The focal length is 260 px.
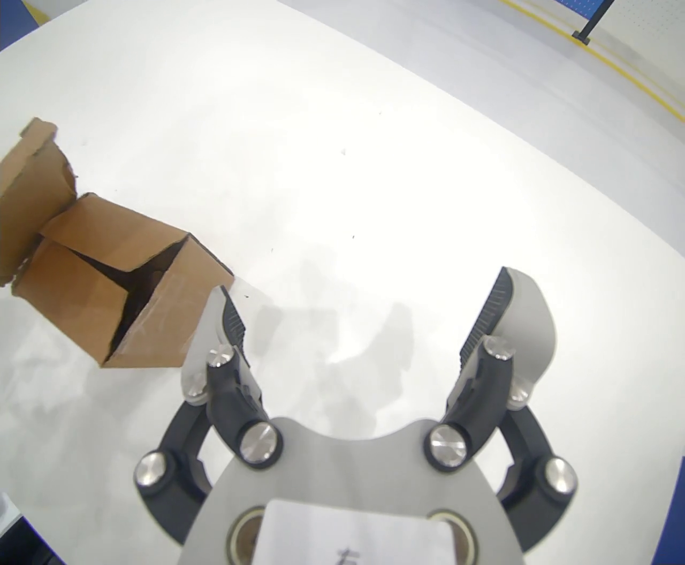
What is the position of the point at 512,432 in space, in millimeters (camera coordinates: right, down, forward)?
(48, 49, 71)

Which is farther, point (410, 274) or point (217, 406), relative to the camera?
point (410, 274)

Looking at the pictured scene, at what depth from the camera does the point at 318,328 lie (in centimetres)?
21.7

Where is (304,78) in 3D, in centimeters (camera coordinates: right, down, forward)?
(-5.7, -24.0, 32.8)

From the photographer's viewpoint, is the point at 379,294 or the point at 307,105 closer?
the point at 379,294

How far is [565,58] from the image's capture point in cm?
168.3

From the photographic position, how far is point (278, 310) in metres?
0.218

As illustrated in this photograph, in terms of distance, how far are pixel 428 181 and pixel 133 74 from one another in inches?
15.36

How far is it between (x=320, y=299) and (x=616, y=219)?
376 mm

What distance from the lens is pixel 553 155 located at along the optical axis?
1280mm

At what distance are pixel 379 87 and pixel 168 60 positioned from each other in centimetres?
28.0

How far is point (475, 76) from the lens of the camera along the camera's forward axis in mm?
1452

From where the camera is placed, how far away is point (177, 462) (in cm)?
6.3

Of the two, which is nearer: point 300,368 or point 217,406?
point 217,406

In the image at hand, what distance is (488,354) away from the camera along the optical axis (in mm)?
70

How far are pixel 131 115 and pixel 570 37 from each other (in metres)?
2.943

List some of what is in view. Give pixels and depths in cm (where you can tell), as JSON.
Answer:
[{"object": "worktop", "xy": [375, 161], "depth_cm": 29.2}, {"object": "carton", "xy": [80, 289]}]

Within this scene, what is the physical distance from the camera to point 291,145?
0.936 ft
